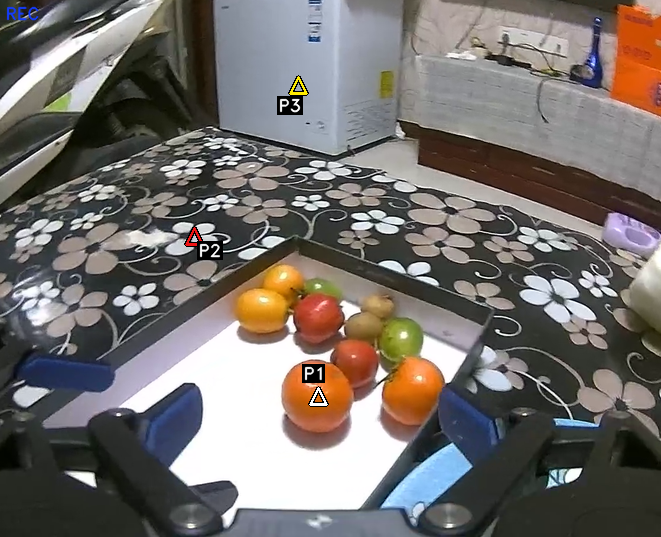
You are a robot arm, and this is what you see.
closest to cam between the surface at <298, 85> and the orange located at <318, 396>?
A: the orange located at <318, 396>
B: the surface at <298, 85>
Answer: A
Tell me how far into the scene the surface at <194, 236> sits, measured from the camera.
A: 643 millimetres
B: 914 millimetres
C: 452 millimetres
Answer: C
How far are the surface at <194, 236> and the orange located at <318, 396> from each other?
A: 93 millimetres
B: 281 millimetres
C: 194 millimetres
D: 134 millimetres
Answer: B
